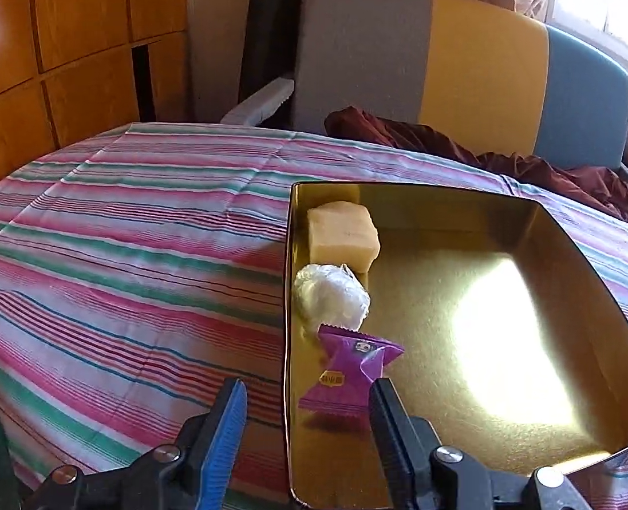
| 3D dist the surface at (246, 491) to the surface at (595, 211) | 66.4 cm. |
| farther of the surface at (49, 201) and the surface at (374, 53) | The surface at (374, 53). |
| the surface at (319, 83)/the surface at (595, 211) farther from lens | The surface at (319, 83). |
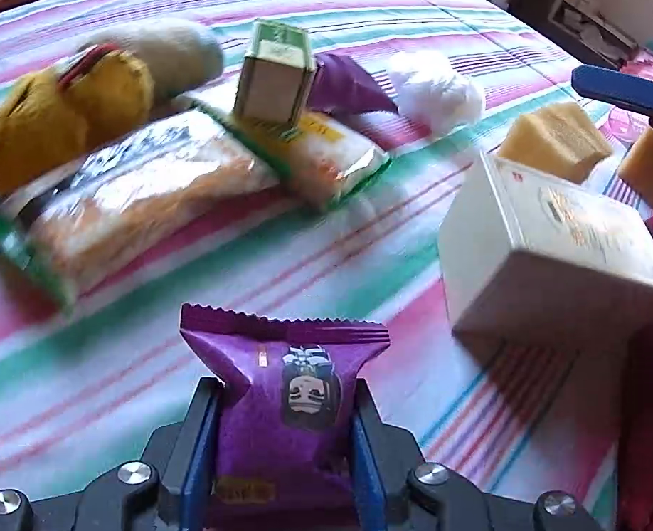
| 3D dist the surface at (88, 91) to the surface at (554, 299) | 20.4 cm. |
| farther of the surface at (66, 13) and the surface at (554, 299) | The surface at (66, 13). |
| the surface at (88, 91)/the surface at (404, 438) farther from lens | The surface at (88, 91). |
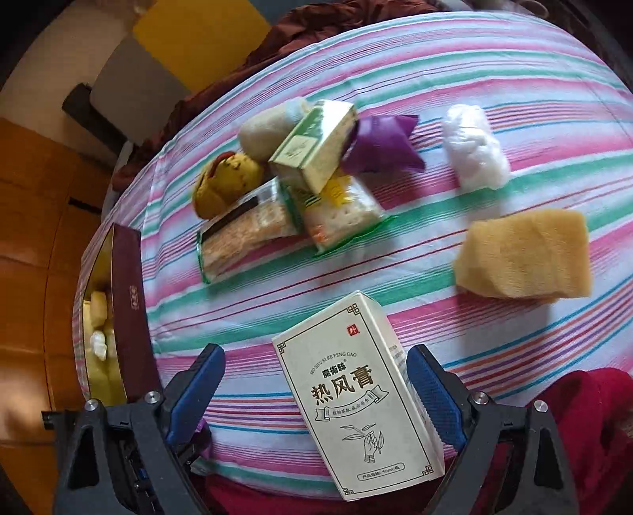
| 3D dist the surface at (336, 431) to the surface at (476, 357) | 9.2 cm. |
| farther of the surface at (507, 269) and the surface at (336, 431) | The surface at (336, 431). |
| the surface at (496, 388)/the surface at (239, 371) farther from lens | The surface at (239, 371). |
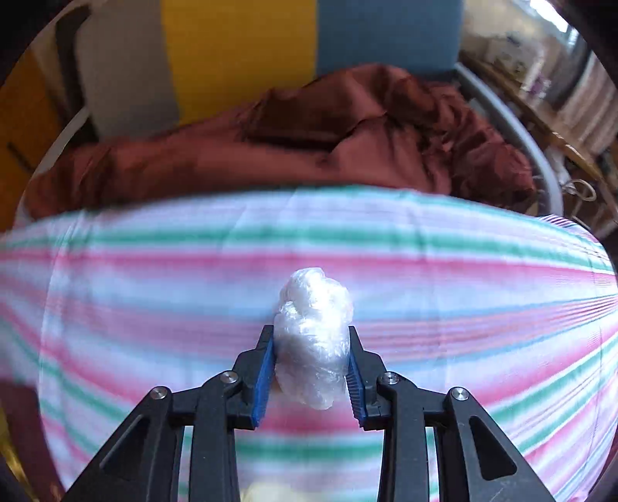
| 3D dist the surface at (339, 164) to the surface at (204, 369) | 17.9 cm. |
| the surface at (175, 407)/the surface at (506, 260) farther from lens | The surface at (506, 260). |
